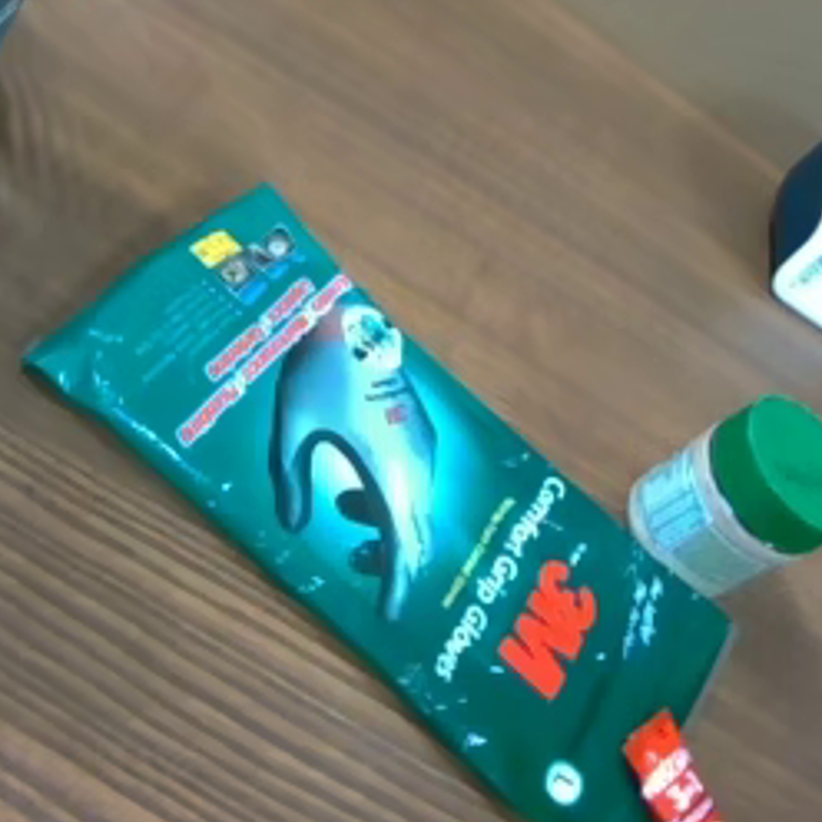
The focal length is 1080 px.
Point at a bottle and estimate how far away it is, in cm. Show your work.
Position in the image: (750, 498)
Endpoints: (707, 432), (781, 566)
Size in the image = sqrt((781 - 707)^2 + (566 - 432)^2) = 153 px
Physical size ≈ 6.3 cm
Distance = focal length * physical size / size in the image = 1080 * 6.3 / 153 = 44.5 cm
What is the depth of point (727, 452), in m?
0.45
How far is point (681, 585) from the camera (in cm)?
47.8
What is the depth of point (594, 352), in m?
0.56
